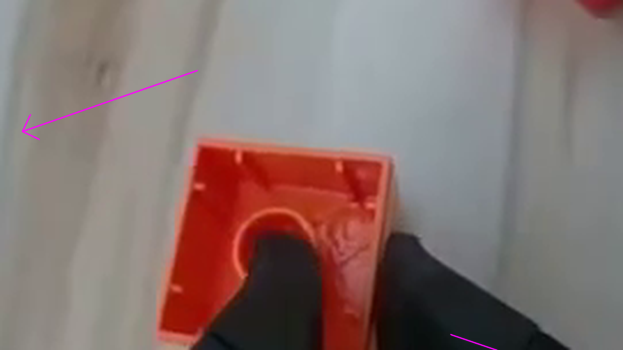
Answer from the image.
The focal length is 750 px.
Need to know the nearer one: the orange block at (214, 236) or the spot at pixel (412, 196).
The orange block at (214, 236).

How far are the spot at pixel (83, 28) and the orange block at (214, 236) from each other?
62 millimeters.

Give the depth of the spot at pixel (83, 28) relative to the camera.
143 millimeters.

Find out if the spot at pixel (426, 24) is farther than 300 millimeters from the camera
Nope.

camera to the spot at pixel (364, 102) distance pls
130 millimeters.

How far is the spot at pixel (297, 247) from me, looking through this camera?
100 millimeters.

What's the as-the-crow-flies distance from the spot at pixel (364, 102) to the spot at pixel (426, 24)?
18 millimeters.

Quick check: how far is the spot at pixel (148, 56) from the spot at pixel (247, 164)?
47 millimeters.

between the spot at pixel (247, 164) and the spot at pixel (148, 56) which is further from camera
The spot at pixel (148, 56).

